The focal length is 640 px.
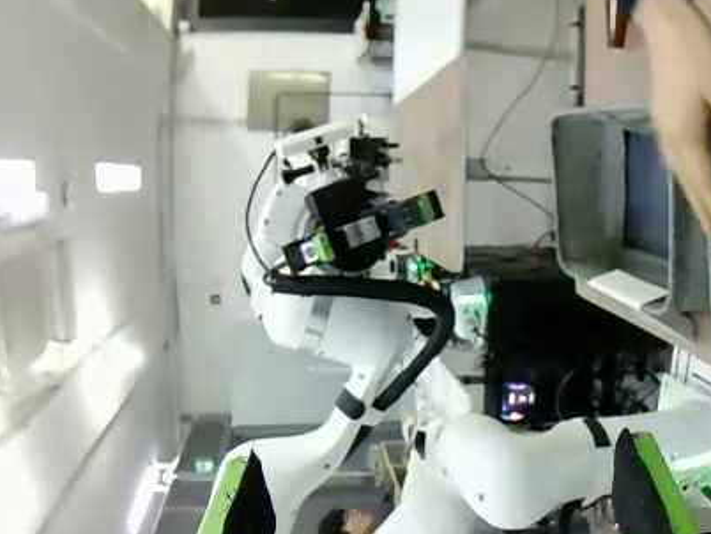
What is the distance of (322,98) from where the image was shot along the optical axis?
19.321 ft

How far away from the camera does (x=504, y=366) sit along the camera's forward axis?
2550mm

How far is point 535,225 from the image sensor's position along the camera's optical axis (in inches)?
93.03

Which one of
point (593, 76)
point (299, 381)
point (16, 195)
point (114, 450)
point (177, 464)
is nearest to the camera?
point (593, 76)

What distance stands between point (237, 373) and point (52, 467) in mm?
3063

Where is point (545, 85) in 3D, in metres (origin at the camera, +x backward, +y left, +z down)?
(-1.847, -0.564, -0.555)

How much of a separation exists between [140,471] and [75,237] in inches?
69.93

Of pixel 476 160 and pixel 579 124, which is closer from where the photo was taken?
pixel 579 124

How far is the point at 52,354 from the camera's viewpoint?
2981 millimetres

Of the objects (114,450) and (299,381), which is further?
(299,381)

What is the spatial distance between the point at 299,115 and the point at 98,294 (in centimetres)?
285.6

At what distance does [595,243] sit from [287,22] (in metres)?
5.546

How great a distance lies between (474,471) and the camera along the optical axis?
74.8 cm

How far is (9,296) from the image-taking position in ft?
8.465

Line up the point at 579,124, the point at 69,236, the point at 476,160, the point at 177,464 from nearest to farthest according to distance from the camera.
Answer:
the point at 579,124 < the point at 476,160 < the point at 69,236 < the point at 177,464

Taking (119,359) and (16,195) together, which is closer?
(16,195)

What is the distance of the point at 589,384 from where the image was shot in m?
2.479

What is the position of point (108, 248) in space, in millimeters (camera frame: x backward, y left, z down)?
(-4001, 1604, -135)

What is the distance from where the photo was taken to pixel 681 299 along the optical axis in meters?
0.596

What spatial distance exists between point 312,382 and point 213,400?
0.974 meters

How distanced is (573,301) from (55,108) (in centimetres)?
280.0

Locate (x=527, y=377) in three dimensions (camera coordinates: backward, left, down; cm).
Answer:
(-257.5, -70.9, 45.4)

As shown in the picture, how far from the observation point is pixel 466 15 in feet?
5.883
